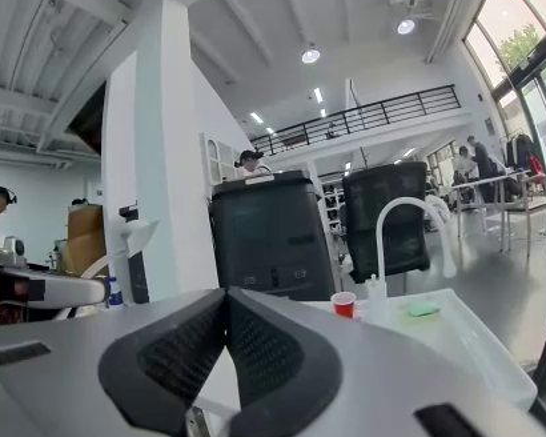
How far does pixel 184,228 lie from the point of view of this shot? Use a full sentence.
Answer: From where the picture was taken, pixel 184,228 is about 734 mm away.
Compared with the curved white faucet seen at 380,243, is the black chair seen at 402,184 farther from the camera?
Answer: yes
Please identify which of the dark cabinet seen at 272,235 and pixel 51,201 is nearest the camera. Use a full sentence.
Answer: Between the dark cabinet seen at 272,235 and pixel 51,201, the lens is nearest to the dark cabinet seen at 272,235.
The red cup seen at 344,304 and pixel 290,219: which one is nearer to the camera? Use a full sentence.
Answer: Between pixel 290,219 and the red cup seen at 344,304, the nearer to the camera turns out to be the red cup seen at 344,304.
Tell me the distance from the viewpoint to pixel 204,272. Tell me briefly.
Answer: Pixel 204,272 sits 817 mm from the camera.
